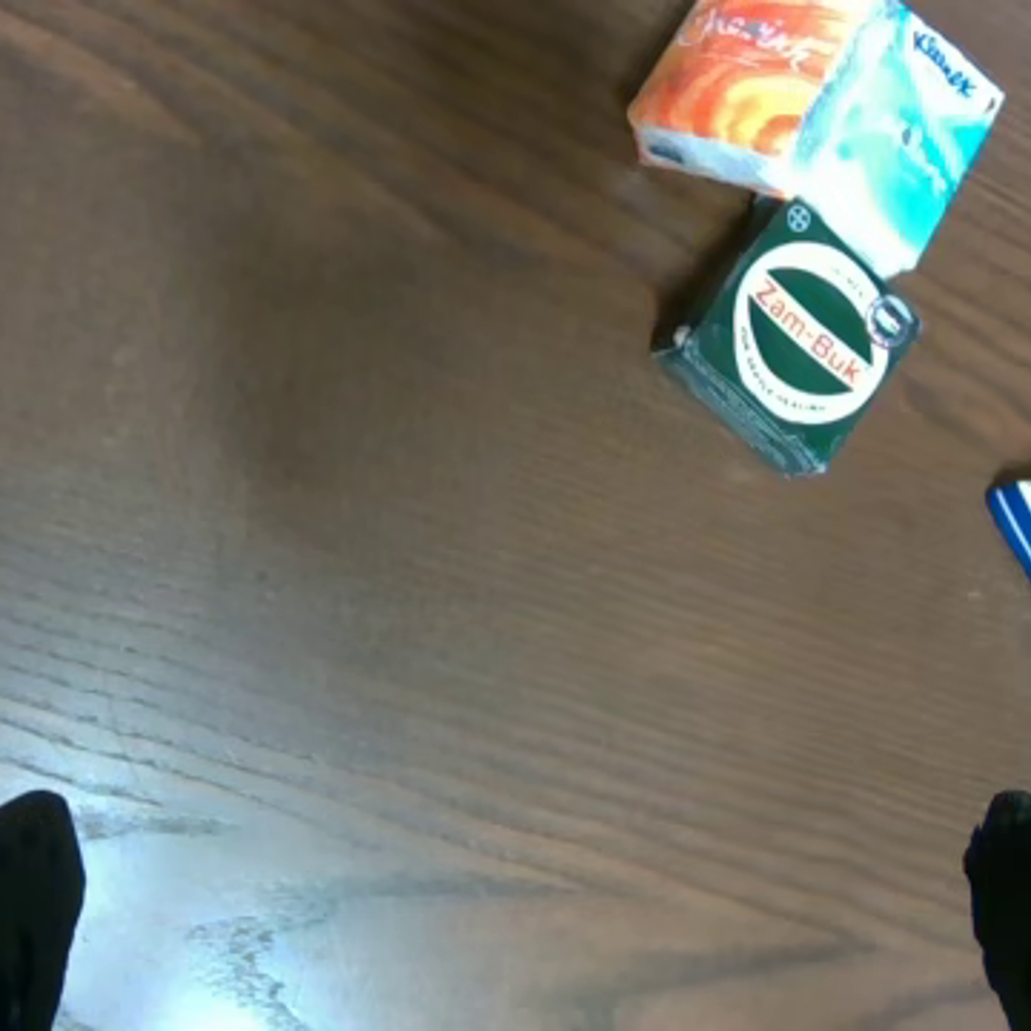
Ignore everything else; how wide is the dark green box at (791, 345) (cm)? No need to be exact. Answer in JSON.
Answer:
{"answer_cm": 6}
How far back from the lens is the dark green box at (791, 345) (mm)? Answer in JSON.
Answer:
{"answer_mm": 285}
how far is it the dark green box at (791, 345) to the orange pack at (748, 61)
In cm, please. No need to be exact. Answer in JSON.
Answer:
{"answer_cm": 8}
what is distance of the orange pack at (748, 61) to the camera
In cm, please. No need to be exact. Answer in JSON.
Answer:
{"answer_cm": 26}
